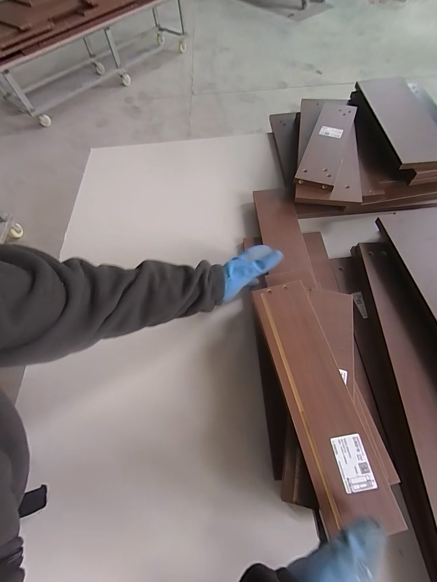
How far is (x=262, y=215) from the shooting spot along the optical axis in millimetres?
657

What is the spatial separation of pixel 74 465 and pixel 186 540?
0.747ft

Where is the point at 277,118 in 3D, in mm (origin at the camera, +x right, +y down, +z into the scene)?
(216, -630, 877)

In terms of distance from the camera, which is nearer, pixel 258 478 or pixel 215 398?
pixel 258 478

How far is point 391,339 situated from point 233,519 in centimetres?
43.0

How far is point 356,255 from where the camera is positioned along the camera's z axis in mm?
585

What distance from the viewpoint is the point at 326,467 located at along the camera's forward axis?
33.8 centimetres

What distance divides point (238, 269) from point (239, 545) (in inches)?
17.08

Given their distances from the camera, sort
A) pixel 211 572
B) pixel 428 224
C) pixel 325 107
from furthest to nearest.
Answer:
pixel 325 107, pixel 428 224, pixel 211 572

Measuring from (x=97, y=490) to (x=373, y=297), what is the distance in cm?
64.1

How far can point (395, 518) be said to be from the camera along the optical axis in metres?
0.307

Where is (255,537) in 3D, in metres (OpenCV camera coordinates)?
(0.059, 0.386, 0.402)

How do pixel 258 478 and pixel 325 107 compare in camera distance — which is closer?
pixel 258 478

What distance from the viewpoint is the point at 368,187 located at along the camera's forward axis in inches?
25.47

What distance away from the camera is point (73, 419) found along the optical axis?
0.488m

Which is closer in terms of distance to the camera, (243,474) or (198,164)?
(243,474)

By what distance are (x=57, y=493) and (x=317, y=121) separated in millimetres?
1058

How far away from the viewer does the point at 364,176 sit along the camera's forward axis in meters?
0.662

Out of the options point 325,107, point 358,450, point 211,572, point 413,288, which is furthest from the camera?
point 325,107

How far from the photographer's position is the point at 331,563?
26.2 centimetres

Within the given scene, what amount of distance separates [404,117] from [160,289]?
0.995 m

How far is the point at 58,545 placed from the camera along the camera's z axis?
412 millimetres

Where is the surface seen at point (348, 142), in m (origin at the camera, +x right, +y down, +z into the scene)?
(0.366, -0.419, 0.675)
